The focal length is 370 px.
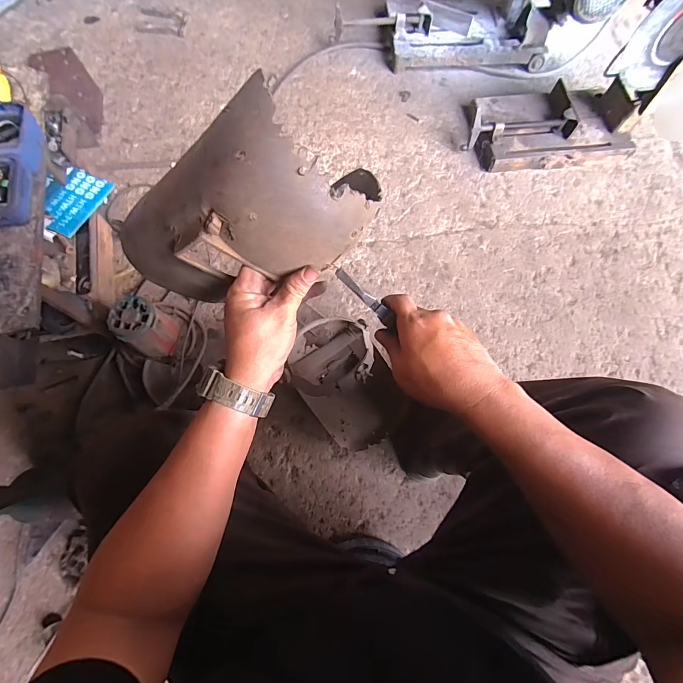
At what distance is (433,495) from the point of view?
0.816 m

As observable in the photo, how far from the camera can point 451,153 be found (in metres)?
1.134

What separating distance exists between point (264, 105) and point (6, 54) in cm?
158.6

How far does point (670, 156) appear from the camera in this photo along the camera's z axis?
1.139 meters

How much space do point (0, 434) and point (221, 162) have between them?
918 mm

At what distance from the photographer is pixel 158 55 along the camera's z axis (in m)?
1.257

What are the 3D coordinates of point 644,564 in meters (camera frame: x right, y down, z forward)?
(0.210, 0.154, 0.254)

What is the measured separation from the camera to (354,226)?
1.118 ft

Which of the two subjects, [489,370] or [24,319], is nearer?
[489,370]

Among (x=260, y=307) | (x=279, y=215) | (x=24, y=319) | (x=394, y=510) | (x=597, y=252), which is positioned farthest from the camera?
(x=597, y=252)

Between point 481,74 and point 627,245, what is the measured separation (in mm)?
742

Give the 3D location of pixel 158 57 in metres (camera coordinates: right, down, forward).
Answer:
(-0.618, -0.960, 1.254)

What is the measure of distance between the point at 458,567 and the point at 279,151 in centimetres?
47.2

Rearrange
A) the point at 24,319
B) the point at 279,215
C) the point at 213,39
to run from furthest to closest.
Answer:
the point at 213,39 > the point at 24,319 > the point at 279,215

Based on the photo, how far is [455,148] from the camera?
3.740 ft

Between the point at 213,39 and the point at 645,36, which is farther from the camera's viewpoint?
the point at 213,39

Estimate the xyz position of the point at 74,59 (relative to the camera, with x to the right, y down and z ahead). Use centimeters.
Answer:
(-87.8, -92.7, 121.8)

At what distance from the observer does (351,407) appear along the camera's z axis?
2.767 ft

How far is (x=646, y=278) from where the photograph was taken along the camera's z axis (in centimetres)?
99.3

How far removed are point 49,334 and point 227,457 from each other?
69.8 centimetres

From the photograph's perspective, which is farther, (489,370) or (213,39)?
(213,39)

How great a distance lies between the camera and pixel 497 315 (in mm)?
961

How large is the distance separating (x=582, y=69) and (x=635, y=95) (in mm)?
326
